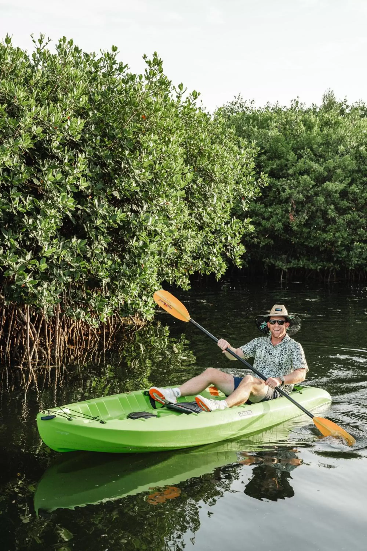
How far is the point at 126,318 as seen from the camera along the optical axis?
12.5 metres

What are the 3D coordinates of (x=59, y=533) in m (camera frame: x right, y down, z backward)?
(-0.90, 1.87, -3.96)

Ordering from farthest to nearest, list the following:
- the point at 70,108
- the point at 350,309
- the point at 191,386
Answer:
1. the point at 350,309
2. the point at 70,108
3. the point at 191,386

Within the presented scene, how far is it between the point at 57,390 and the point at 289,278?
53.6 feet

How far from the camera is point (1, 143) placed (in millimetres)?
6992

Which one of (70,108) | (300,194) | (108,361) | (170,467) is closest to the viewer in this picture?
(170,467)

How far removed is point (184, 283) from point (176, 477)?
745 cm

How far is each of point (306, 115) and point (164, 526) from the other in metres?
21.3

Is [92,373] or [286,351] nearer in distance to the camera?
[286,351]

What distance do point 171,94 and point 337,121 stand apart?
45.0 ft

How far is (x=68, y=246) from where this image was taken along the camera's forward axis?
770 centimetres

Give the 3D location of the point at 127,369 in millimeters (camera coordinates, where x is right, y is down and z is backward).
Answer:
(-881, 1493, -8641)

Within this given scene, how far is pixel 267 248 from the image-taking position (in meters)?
22.2

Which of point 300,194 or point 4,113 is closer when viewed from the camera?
point 4,113

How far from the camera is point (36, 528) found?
4.01m

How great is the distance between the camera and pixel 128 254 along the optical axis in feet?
27.8

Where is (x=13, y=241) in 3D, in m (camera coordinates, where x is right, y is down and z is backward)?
(-2.18, -0.44, -6.98)

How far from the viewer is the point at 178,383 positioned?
7.87 meters

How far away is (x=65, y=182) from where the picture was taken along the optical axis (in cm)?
716

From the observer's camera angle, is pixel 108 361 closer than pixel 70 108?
No

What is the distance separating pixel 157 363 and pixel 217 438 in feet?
11.7

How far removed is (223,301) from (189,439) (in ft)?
36.8

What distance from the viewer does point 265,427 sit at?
19.9 feet
